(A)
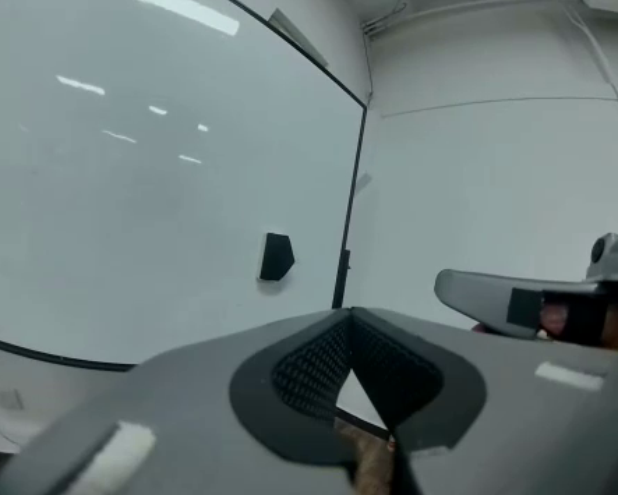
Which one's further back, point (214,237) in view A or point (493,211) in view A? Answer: Point (493,211) in view A.
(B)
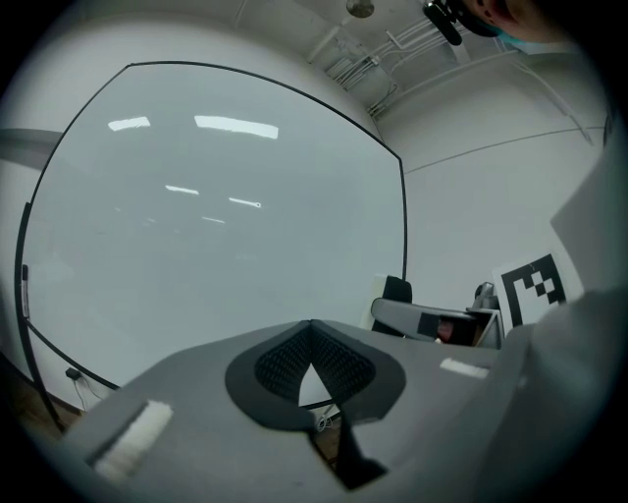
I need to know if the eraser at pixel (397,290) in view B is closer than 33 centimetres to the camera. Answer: Yes.
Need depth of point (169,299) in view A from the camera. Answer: Roughly 40.1 centimetres.
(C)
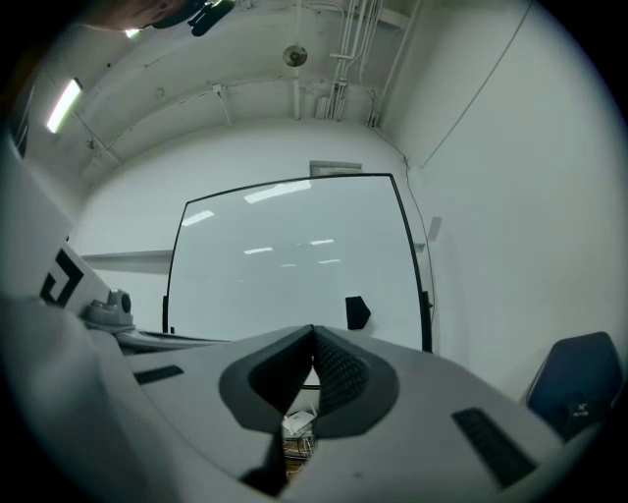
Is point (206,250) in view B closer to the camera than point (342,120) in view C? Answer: Yes.
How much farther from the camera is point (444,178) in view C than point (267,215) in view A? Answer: 32.5 centimetres.
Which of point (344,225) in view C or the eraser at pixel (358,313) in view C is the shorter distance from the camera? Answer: The eraser at pixel (358,313) in view C.
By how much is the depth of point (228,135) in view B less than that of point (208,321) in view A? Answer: 21.3 centimetres.
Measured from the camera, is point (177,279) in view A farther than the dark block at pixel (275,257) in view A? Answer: No.
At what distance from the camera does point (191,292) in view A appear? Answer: Roughly 42.8 centimetres.
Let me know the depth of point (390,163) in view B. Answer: Roughly 50.2 centimetres.
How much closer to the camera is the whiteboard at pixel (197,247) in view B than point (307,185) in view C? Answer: 45.9 centimetres.
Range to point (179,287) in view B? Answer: Roughly 19.0 centimetres.
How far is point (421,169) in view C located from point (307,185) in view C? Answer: Roughly 113.4 centimetres.
